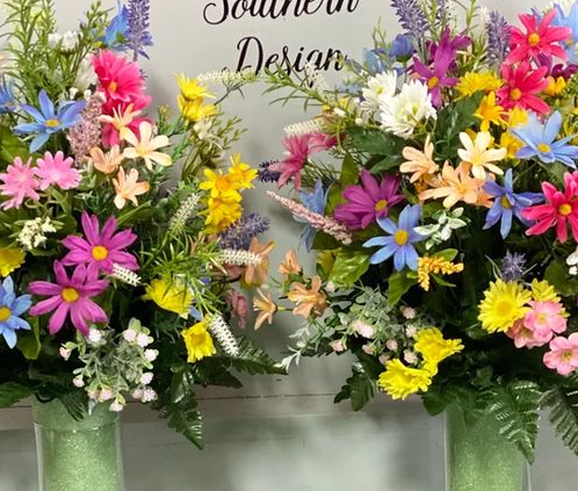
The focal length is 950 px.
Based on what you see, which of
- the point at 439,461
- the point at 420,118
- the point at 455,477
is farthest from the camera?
the point at 439,461

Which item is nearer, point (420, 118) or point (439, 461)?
point (420, 118)

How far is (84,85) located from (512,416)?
0.62 metres

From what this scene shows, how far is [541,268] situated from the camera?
1.10 meters

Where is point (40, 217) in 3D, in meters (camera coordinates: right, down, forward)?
(-0.27, -0.03, 1.01)

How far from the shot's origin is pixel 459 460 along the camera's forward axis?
123 centimetres

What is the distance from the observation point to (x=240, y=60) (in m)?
1.36

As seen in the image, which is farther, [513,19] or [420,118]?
[513,19]

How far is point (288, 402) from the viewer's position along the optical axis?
144cm

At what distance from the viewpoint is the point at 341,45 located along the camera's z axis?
136 centimetres

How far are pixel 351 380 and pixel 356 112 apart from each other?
1.08ft

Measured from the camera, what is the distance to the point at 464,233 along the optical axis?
1.08m

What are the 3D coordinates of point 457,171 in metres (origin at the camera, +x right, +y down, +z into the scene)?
(0.18, -0.08, 1.02)

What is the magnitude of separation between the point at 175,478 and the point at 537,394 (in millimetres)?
614

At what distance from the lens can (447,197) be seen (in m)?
1.01

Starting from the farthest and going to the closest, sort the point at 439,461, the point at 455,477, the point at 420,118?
1. the point at 439,461
2. the point at 455,477
3. the point at 420,118

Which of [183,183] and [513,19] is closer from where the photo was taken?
[183,183]

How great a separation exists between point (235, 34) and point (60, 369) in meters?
0.54

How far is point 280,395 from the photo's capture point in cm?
144

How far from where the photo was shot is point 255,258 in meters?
1.13

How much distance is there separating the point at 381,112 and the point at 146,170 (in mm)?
281

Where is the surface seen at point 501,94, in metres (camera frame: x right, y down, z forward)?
(0.24, -0.17, 1.08)

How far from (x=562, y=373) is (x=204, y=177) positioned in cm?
49
